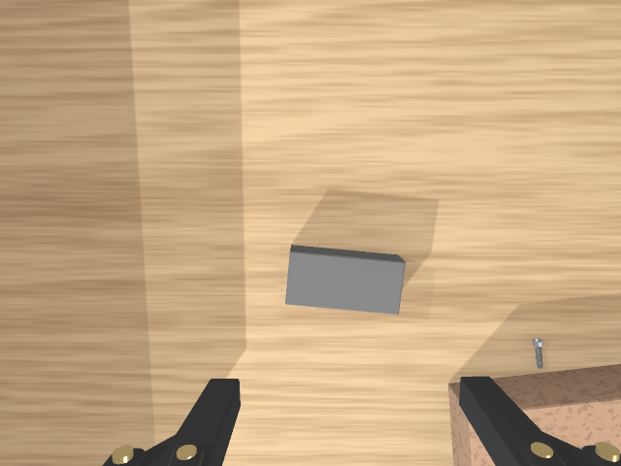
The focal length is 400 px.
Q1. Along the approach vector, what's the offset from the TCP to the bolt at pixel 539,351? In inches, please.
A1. 5.0 in

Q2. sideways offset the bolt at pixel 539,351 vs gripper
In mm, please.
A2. right 136 mm

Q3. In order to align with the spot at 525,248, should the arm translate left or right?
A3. right

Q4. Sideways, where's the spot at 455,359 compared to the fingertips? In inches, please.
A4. right 3.3 in

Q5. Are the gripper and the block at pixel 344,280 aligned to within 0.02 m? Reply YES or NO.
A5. YES

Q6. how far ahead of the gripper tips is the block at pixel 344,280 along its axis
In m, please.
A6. 0.107 m

